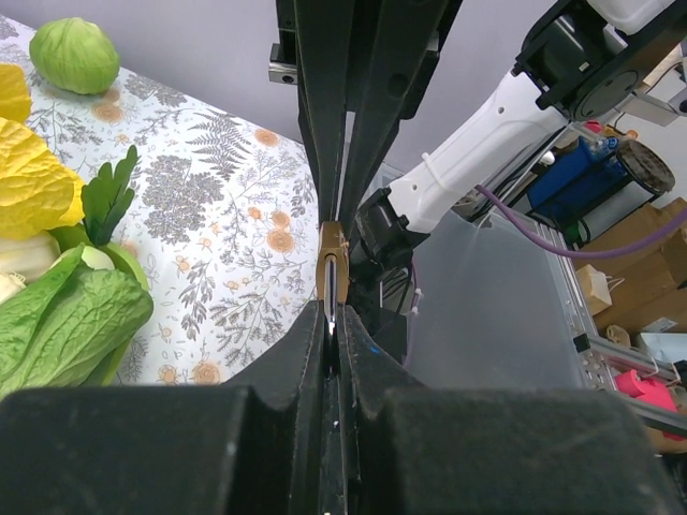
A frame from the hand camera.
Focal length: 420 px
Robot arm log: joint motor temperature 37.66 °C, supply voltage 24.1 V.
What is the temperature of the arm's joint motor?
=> The joint motor temperature is 37.66 °C.
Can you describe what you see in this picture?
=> I see black gripper parts meeting at a small brown and silver piece, with leafy vegetables on a floral-patterned surface to the left and a white and black robot arm to the right.
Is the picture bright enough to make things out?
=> Yes, it's well lit.
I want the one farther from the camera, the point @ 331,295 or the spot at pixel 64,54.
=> spot at pixel 64,54
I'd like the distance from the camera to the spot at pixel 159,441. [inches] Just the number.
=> 1.2
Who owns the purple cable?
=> I can't tell from the photo.
